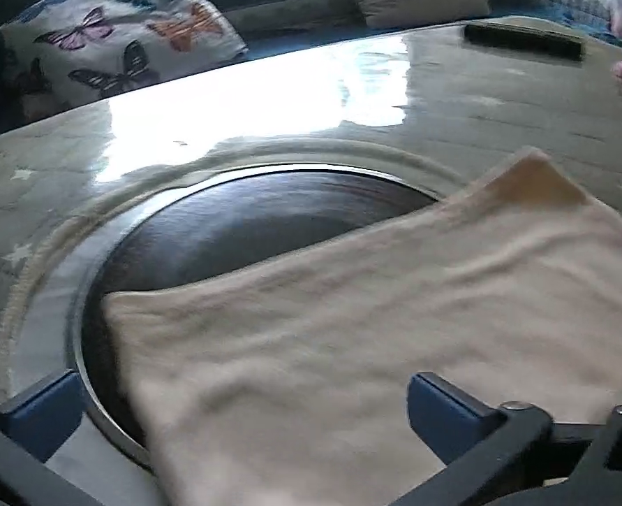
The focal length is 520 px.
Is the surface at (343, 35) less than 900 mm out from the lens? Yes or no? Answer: no
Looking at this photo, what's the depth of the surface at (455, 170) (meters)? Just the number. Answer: 0.338
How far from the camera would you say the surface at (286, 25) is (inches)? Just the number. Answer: 70.1
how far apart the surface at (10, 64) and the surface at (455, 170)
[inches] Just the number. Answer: 56.7
